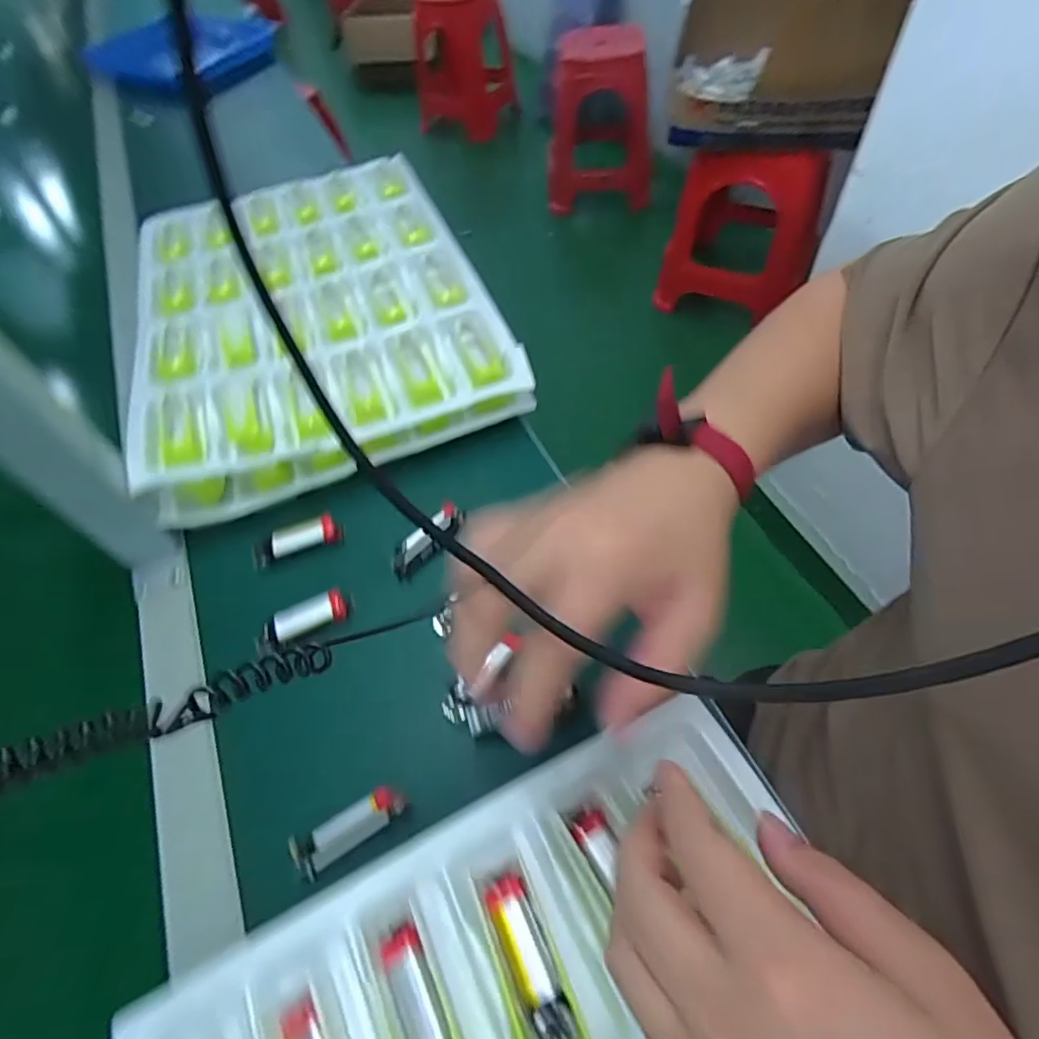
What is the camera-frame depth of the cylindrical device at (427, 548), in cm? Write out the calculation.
Edges: (393, 572), (461, 511)
True span parallel to the image plane ≈ 6.8 cm
Span in pixels = √((461 - 393)² + (572 - 511)²) = 91 px
Focal length ≈ 570 px
Distance from the camera = focal length · true span / span in pixels = 570 · 6.8 / 91 = 42.6 cm
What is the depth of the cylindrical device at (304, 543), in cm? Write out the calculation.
Edges: (254, 554), (340, 526)
True span parallel to the image plane ≈ 6.9 cm
Span in pixels = √((340 - 254)² + (554 - 526)²) = 90 px
Distance from the camera = focal length · true span / span in pixels = 570 · 6.9 / 90 = 43.7 cm
